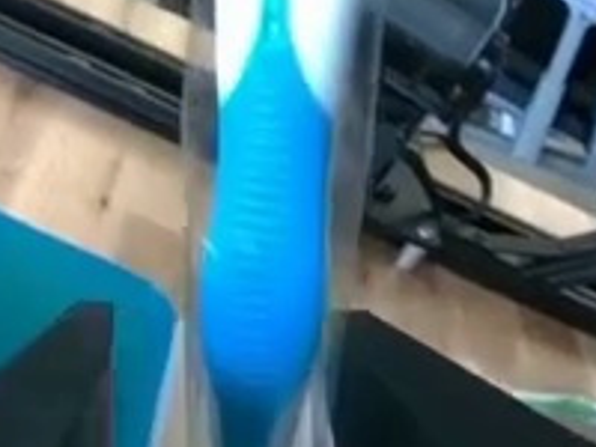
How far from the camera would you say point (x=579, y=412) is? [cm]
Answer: Estimated at 57 cm.
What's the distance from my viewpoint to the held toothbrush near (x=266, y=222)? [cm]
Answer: It's 9 cm away.
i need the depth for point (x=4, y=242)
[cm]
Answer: Approximately 35 cm.
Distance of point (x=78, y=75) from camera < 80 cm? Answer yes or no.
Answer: yes
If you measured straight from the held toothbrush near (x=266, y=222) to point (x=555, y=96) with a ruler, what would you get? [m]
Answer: That's roughly 2.11 m.
